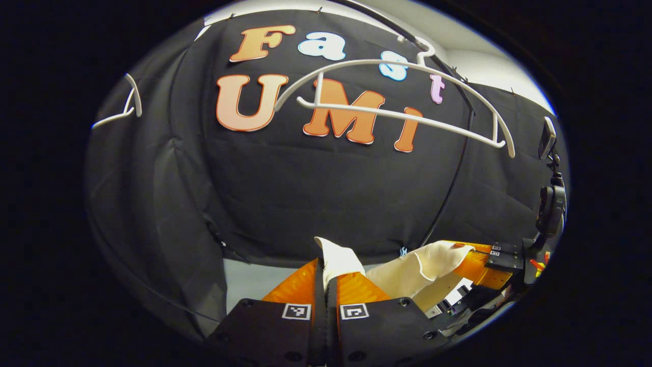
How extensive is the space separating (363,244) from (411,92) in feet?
3.720

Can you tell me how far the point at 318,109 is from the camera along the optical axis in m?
0.620

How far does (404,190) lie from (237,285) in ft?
4.360

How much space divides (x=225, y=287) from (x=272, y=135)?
1.149 m

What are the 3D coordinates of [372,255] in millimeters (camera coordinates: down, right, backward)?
(619, 376, -1151)

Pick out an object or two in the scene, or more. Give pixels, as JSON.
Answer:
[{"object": "bare hanger", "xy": [402, 115]}, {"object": "cream garment", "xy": [417, 270]}]

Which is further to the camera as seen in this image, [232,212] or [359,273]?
[232,212]

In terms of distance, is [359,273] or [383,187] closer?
[359,273]

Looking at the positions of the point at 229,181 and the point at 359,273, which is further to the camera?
the point at 229,181

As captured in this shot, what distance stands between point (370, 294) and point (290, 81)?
2.460 ft

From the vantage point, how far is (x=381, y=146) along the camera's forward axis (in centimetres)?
73.8

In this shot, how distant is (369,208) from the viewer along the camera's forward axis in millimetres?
902

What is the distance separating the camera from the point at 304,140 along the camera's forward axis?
67.8cm

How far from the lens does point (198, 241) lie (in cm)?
64.3

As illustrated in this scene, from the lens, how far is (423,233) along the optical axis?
3.456 ft

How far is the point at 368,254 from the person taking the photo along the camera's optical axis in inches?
44.54

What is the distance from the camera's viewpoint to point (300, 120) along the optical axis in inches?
24.88

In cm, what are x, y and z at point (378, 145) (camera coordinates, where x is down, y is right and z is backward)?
(-22.5, 25.8, -73.5)
